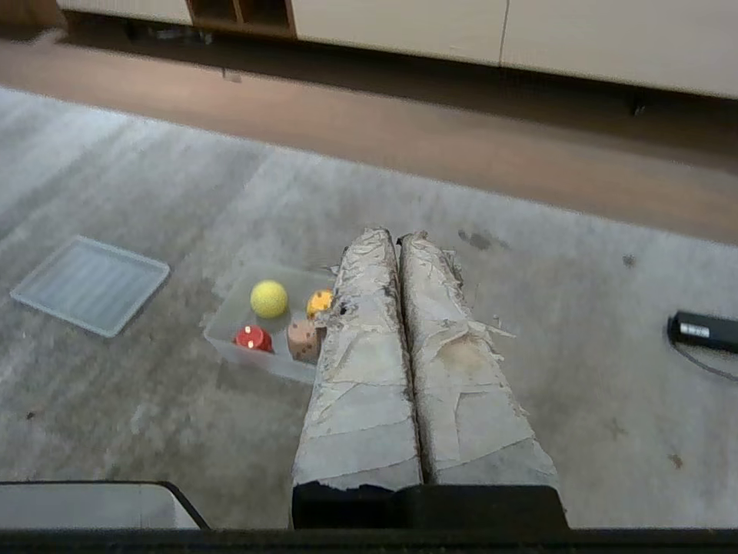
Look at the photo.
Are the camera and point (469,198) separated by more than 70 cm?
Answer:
yes
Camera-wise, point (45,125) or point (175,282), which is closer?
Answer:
point (175,282)
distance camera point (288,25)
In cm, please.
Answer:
approx. 141.0 cm
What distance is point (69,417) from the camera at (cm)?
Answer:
approx. 78.7 cm
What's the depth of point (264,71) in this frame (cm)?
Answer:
approx. 152.1 cm
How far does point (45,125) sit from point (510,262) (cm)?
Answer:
approx. 133.3 cm
